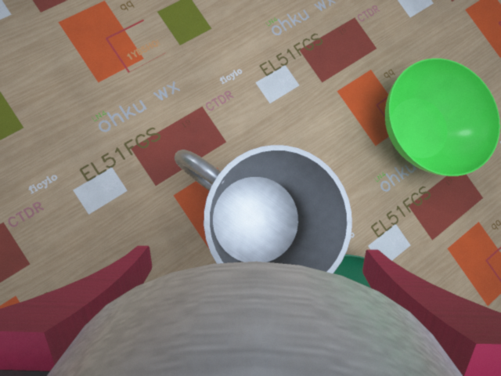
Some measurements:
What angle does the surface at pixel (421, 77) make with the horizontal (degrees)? 53
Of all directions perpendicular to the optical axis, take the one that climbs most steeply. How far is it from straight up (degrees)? 80
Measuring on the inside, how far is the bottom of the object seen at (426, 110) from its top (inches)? 1.3
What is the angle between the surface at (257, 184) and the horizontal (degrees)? 0
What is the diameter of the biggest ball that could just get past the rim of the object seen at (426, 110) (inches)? 4.3
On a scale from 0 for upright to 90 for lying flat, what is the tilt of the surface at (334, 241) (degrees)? 0
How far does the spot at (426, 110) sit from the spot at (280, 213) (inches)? 7.5
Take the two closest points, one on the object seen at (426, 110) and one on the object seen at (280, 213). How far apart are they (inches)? 3.8
